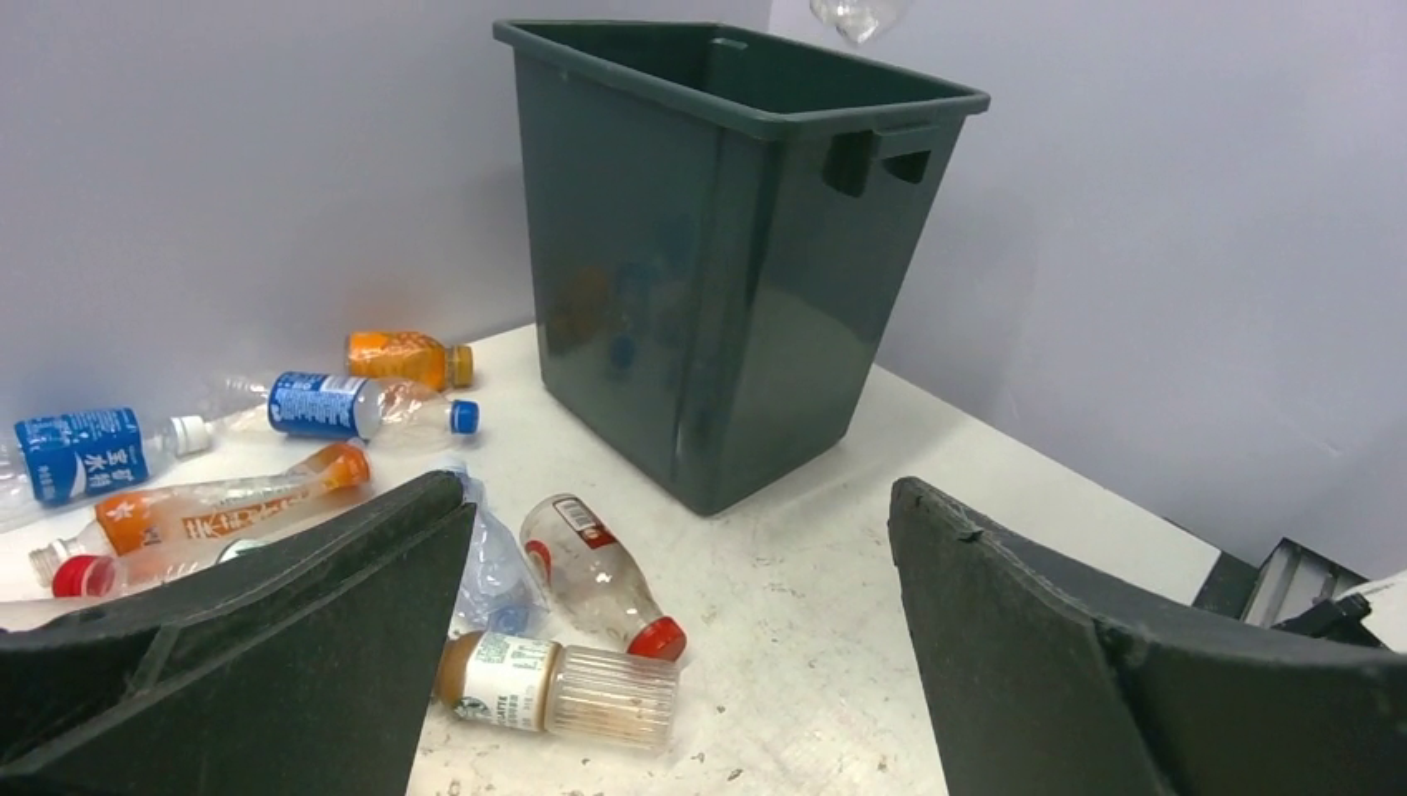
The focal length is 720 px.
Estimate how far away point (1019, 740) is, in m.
0.087
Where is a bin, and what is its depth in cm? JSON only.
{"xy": [735, 150], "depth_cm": 42.9}
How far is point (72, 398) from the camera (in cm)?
56.3
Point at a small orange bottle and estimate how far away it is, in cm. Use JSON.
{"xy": [407, 355], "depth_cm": 68.3}
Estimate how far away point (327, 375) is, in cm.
64.2
